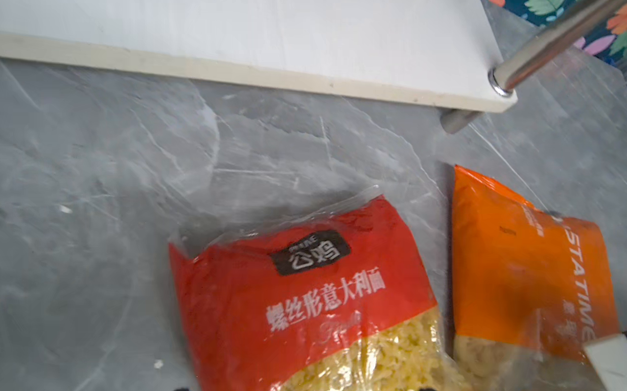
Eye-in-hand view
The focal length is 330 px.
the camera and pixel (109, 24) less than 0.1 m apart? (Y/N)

N.

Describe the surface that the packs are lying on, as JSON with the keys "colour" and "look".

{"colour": "grey", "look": "marbled with pale veins"}

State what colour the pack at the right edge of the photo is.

The pack at the right edge is orange.

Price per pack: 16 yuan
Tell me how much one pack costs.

One pack costs 16 yuan.

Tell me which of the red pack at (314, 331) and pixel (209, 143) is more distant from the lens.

Pixel (209, 143).

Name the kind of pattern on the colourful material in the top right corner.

Floral or leafy pattern

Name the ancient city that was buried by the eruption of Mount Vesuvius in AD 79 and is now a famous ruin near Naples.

The city was Pompeii.

